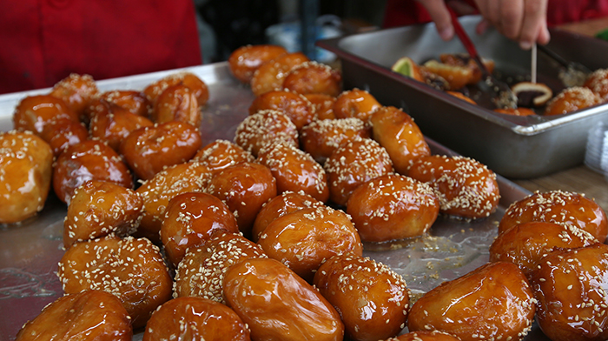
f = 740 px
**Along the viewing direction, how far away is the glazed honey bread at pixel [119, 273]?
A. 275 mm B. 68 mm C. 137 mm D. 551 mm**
D.

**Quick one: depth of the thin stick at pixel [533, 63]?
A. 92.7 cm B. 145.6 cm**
A.

